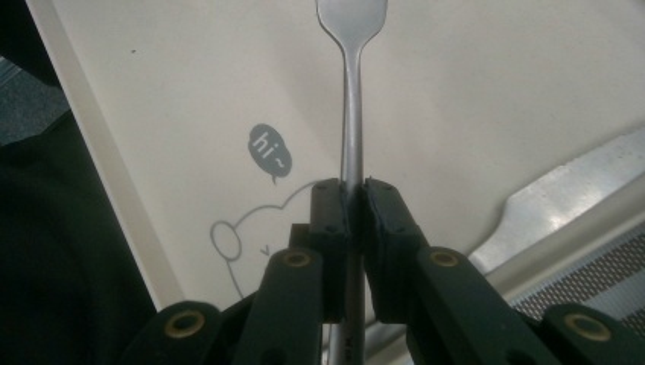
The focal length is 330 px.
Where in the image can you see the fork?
[350, 114]

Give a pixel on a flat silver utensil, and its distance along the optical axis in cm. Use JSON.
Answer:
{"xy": [556, 201], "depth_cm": 13.3}

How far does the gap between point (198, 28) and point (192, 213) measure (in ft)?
0.354

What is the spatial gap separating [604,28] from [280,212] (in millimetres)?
170

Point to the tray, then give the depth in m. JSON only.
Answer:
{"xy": [189, 92], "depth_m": 0.186}

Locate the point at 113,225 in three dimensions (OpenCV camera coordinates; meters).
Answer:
(-0.118, 0.025, 0.186)

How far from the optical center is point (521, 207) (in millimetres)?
136

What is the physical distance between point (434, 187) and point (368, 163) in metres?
0.032

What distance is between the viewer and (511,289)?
13.4 cm

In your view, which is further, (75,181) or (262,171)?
(75,181)

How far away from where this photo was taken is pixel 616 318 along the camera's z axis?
128 millimetres

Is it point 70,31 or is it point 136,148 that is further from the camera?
point 70,31

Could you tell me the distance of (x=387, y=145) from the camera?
0.158 m

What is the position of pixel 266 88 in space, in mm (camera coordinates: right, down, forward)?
(-29, -50, 176)

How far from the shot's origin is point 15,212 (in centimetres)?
20.1

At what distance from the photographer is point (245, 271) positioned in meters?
0.162

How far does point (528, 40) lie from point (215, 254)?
18.3 cm

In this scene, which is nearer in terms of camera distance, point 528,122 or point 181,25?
point 528,122

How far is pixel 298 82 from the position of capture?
0.566 ft

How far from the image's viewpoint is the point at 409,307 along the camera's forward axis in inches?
2.81
